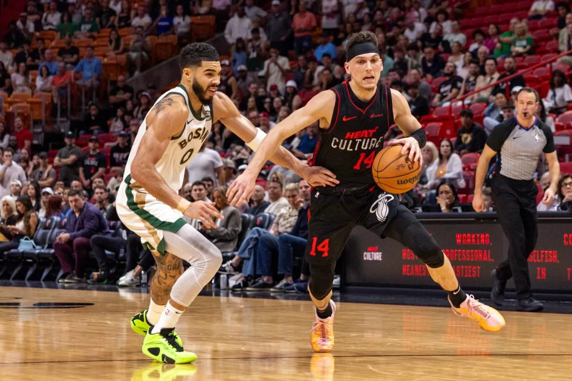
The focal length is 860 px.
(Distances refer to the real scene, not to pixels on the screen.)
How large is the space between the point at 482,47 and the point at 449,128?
72.3 inches

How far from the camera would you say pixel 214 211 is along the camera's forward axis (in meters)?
4.45

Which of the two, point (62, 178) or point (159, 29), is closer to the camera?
point (62, 178)

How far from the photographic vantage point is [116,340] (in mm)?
5785

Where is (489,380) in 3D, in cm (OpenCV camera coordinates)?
(95, 89, 401)

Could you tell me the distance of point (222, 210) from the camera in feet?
37.7

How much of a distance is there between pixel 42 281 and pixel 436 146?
21.5ft

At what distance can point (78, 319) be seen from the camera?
24.0ft

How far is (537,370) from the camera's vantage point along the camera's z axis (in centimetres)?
436

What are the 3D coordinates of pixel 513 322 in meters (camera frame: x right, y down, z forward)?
(1.83, 1.06, 6.93)

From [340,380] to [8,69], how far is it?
19.8 metres

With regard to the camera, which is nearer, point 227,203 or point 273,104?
point 227,203

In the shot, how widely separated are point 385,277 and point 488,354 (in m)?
5.20

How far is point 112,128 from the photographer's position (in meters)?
19.2

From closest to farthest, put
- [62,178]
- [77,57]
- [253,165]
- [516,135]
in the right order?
[253,165] < [516,135] < [62,178] < [77,57]

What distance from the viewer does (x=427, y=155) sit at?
477 inches

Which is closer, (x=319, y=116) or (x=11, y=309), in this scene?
(x=319, y=116)

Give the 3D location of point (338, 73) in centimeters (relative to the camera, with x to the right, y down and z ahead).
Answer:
(99, -221, 1622)

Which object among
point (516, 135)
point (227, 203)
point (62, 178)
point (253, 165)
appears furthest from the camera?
point (62, 178)

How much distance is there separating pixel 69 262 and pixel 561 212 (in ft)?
25.7

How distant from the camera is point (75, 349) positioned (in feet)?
17.4

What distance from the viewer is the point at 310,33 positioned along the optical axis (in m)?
18.9

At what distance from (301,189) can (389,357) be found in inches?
250
